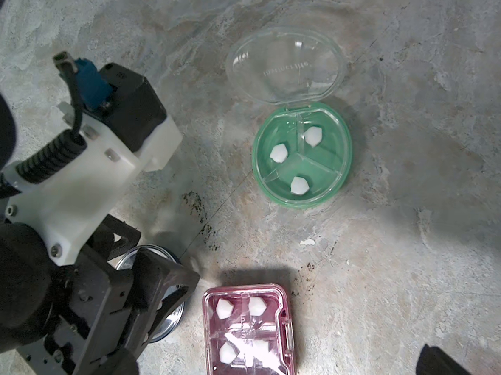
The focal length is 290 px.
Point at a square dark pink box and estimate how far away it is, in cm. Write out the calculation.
Pixel: (248, 318)
Edge pixels: (205, 342), (293, 337)
Span in pixels = sqrt((293 - 205)^2 + (342 - 337)^2) = 88 px
Physical span: about 6.7 cm
Distance = focal length * physical span / span in pixels = 290 * 6.7 / 88 = 22.1 cm
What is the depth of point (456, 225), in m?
0.188
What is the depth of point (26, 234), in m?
0.132
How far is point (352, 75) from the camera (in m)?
0.218
